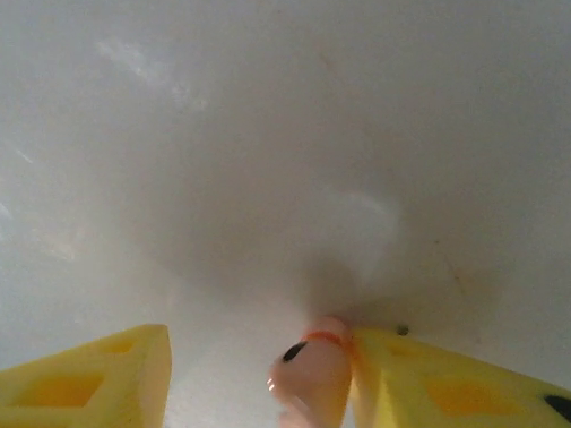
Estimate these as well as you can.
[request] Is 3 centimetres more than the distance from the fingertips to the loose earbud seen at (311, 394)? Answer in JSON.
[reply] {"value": true}
